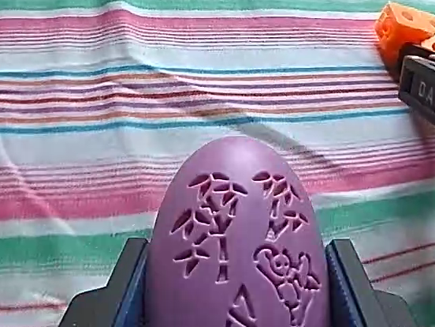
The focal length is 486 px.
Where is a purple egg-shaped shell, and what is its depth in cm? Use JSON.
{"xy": [237, 296], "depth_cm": 9.8}
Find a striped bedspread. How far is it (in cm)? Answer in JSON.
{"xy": [92, 11], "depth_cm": 23.2}
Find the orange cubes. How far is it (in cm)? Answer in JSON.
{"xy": [406, 28], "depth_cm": 24.9}
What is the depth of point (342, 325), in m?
0.095
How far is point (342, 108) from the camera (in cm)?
22.8
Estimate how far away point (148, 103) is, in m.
0.202
